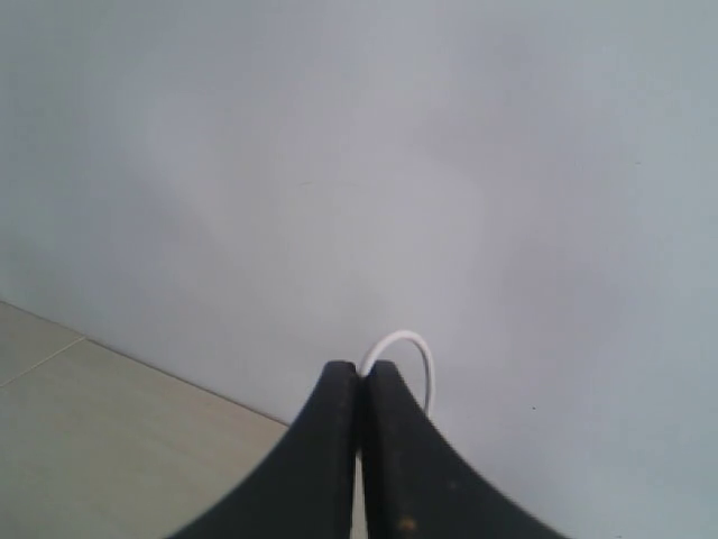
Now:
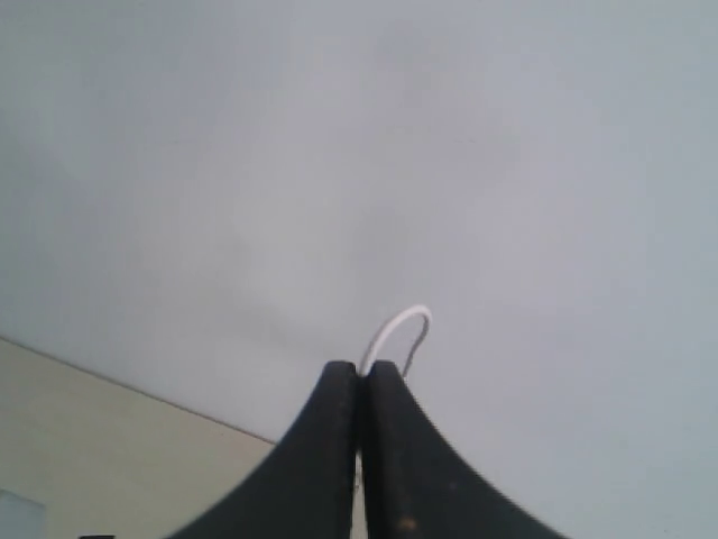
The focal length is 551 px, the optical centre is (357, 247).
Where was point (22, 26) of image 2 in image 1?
[163, 77]
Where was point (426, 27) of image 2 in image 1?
[583, 37]
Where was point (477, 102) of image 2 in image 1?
[648, 116]
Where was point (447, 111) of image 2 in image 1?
[609, 128]
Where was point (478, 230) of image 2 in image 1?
[651, 260]
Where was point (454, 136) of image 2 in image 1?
[619, 155]
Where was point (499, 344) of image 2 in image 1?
[680, 388]
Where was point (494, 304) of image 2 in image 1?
[673, 344]
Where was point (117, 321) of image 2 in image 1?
[254, 352]
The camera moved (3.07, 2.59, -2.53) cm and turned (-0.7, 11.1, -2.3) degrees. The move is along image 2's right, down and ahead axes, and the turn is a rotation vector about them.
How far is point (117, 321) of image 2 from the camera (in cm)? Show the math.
In image 1: (254, 352)
Lens distortion: small
With the camera's turn undone = (254, 352) rotated by (0.7, -11.1, 2.3) degrees = (134, 344)
Parallax in y = 344 - 321 = 23 px
Pixels from centre = 344 - 247 = 97 px
Depth = (focal length * move down - pixels from centre * move ahead) / parallax = (551 * 2.59 - 97 * (-2.53)) / 23 = (1427.09 - (-245.41)) / 23 = 1672.5 / 23 = 72.7 cm
